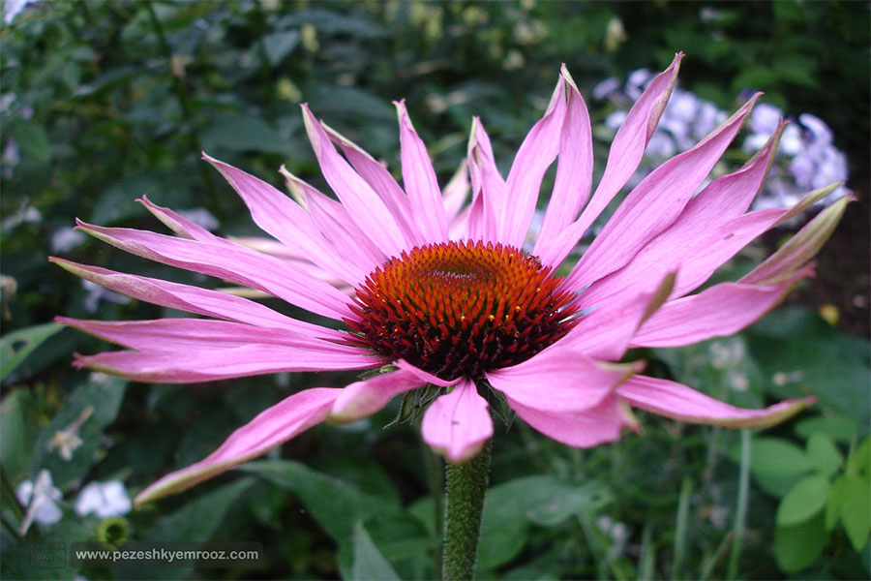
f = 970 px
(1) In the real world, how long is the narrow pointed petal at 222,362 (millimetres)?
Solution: About 37 millimetres
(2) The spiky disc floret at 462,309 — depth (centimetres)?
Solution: About 13.7 centimetres
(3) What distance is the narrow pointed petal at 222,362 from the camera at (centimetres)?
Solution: About 11.9 centimetres
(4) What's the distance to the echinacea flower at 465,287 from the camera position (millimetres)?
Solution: About 139 millimetres
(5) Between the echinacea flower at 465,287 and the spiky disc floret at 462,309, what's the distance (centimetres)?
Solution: About 0.4 centimetres
